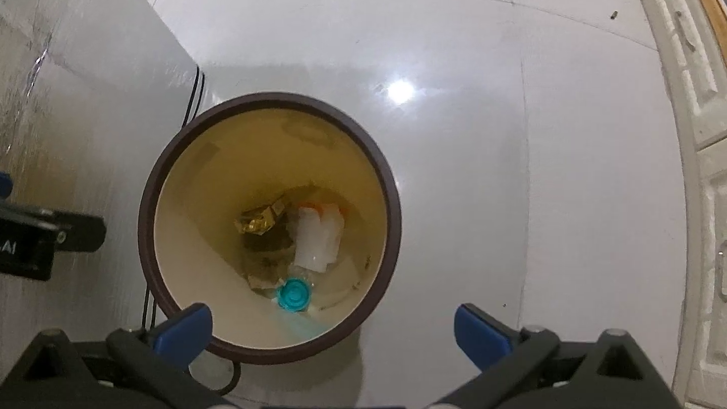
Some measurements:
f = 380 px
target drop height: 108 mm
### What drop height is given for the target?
108 mm

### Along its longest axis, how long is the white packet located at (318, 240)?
9.9 cm

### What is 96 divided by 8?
96 divided by 8 is 12.

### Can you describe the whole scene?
A round bin stands on a shiny, light-coloured floor with a few pieces of rubbish at the bottom. A grey surface is on the left and pale panelled cabinet fronts are on the right. Two dark gripper fingers with blue pads reach in from the bottom edge.

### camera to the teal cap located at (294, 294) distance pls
55.6 cm

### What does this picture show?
It shows a view from above into a round bin with a few bits of rubbish inside, standing on a pale floor.

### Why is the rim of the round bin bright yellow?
The rim isn't bright yellow; it is dark brown.

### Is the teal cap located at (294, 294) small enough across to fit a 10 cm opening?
Yes

